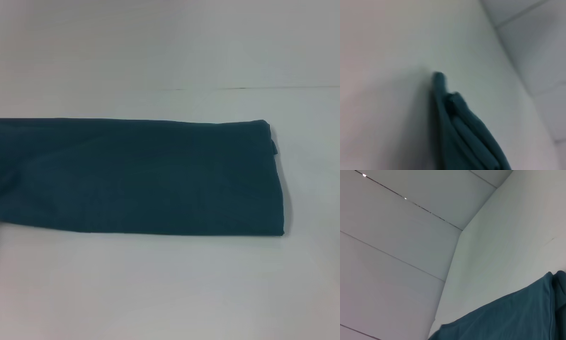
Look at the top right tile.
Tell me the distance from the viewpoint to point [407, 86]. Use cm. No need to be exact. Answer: 27
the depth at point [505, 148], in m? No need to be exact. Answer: 0.49
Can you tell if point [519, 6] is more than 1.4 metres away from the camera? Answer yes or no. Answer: No.
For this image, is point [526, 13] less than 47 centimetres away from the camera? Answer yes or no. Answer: No.
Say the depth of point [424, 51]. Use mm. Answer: 344
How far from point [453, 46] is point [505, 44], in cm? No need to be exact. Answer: 57
